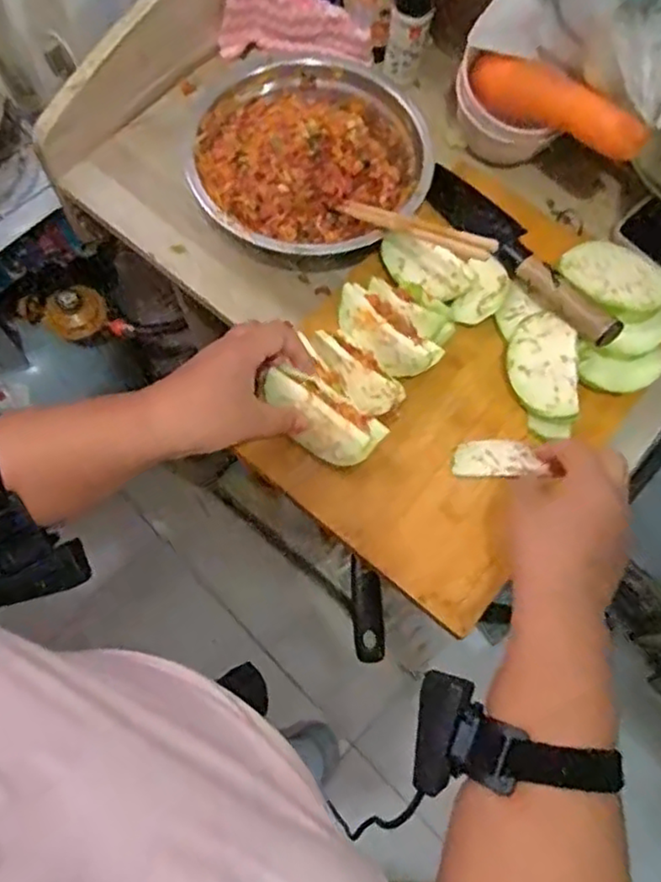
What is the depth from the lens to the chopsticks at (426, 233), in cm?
52.5
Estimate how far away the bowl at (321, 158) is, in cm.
59.2
